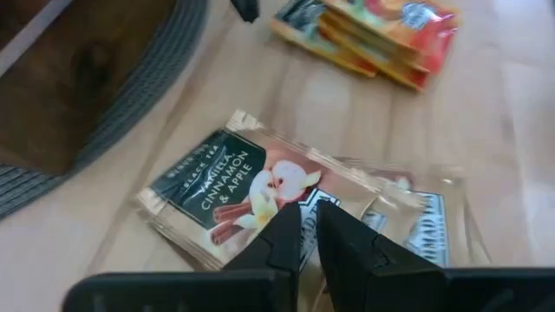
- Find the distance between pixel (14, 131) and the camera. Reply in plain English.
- Close to 4.4 inches.
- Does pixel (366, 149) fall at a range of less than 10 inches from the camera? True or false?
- True
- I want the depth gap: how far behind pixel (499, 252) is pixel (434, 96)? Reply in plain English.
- Estimated 1.5 inches.
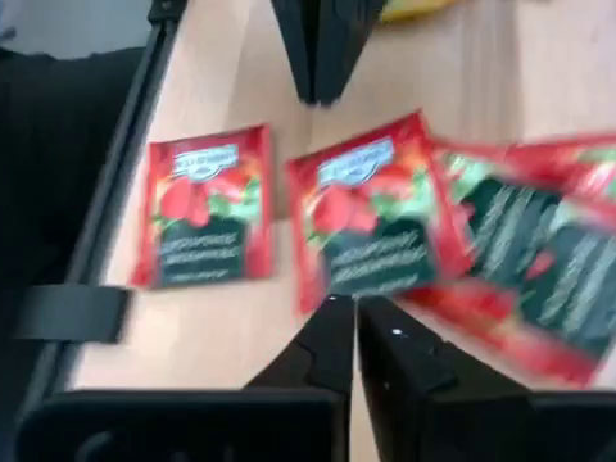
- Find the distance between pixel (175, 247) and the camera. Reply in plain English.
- Close to 7.4 inches.
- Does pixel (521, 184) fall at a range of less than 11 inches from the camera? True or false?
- True
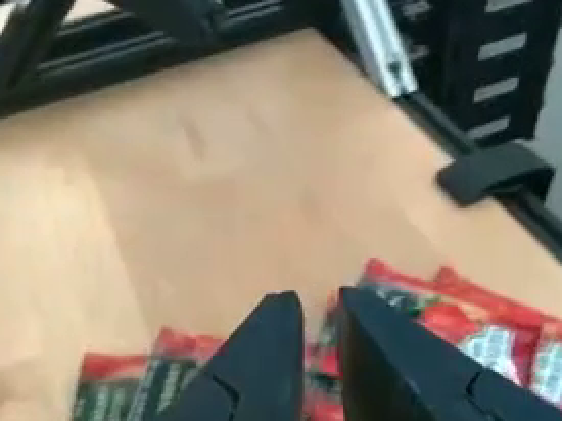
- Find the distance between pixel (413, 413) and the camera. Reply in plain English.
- Close to 2.8 inches.
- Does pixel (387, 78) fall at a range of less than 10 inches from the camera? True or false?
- False
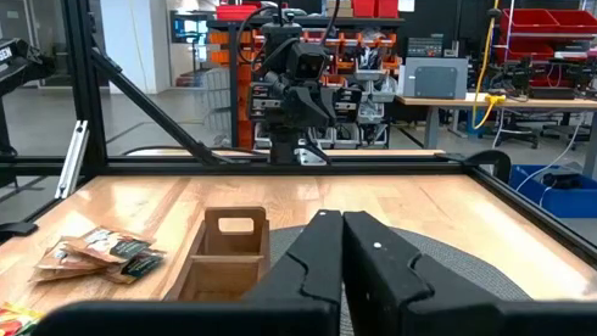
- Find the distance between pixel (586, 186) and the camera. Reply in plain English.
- Close to 92.0 inches.
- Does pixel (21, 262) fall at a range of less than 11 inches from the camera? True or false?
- False
